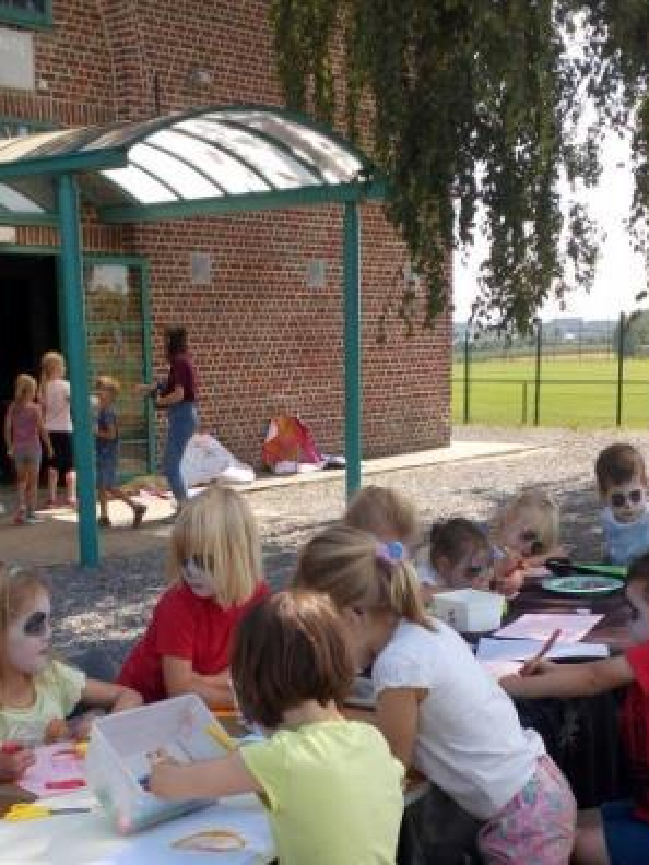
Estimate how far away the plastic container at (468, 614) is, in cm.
385.2
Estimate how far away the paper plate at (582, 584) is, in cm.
444.9
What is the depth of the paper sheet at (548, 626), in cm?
385.9
